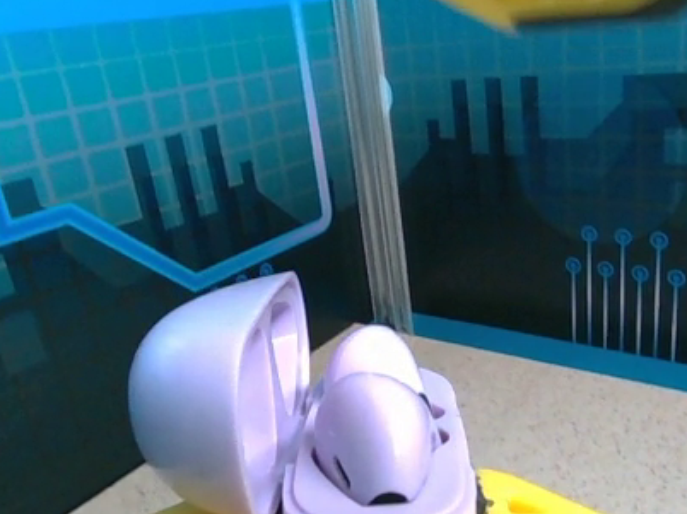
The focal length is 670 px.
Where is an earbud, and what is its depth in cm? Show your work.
Pixel: (371, 422)
Edges: (373, 373), (373, 504)
Size in the image = 504 - 373 = 131 px
Actual size ≈ 1.3 cm
Depth = focal length · actual size / size in the image = 670 · 1.3 / 131 = 6.6 cm
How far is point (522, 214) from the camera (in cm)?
76.6
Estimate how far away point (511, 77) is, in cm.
71.3
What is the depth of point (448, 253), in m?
0.850
